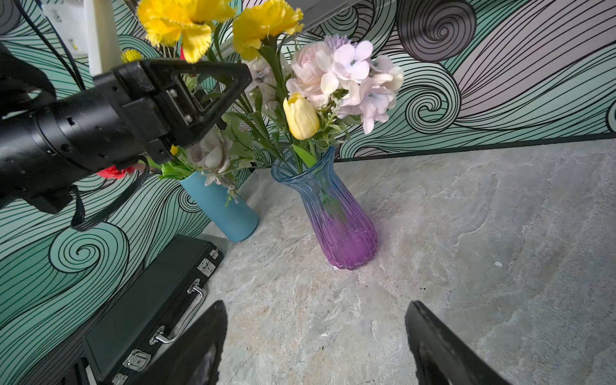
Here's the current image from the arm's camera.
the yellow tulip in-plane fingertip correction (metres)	left by 0.014, up by 0.054
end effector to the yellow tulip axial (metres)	0.157
